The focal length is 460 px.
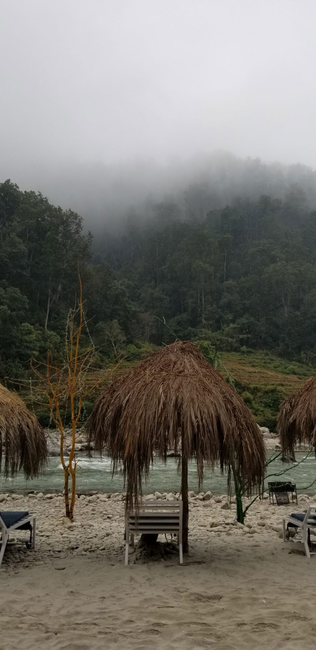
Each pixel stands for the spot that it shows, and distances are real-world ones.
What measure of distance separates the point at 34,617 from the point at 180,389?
2.20 meters

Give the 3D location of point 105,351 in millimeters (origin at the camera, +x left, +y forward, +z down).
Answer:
(4398, 38625, 2208)

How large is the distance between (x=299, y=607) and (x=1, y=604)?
2.35 meters

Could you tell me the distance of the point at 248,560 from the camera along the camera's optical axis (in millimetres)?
4875

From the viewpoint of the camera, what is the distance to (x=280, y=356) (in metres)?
47.9

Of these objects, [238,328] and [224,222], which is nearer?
[238,328]

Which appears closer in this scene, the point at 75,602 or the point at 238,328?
the point at 75,602

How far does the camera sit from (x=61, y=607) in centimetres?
359

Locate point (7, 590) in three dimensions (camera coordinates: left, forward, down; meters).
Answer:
(1.30, 3.95, 2.29)

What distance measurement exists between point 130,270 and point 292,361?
106 ft

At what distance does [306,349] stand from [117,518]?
142 ft

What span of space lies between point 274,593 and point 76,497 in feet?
23.8

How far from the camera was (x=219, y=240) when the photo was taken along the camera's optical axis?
65938 millimetres

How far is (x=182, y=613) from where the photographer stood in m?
3.47

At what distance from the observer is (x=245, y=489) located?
191 inches

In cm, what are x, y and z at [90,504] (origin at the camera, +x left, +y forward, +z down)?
(143, 971, 382)

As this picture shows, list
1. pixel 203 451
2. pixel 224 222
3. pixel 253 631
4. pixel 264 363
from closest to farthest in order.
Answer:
1. pixel 253 631
2. pixel 203 451
3. pixel 264 363
4. pixel 224 222

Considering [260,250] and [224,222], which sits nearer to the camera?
[260,250]

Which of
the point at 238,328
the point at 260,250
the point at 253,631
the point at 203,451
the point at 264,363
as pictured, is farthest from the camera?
the point at 260,250

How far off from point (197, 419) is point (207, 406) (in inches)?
6.7

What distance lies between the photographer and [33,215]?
42.5 meters

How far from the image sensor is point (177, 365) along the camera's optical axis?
4.90 metres

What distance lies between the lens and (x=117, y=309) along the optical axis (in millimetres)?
45344
